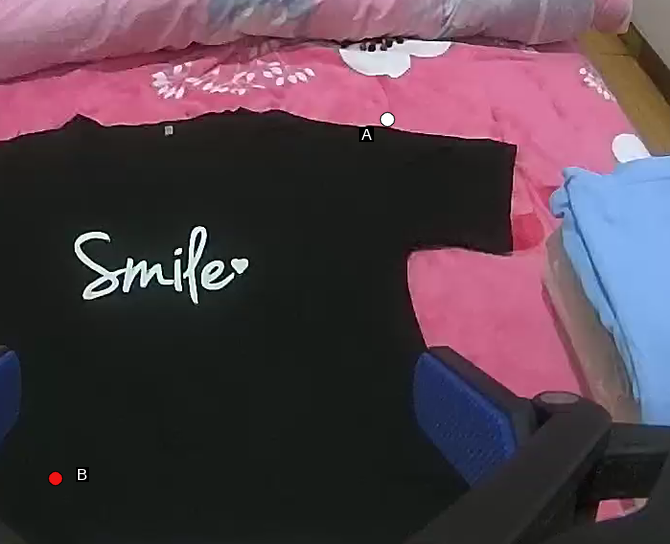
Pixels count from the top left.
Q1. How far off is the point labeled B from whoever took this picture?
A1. Maybe 0.527 metres.

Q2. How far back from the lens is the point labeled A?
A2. The point labeled A sits about 0.851 metres away.

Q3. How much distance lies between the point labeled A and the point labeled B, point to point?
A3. Looks like 0.561 metres.

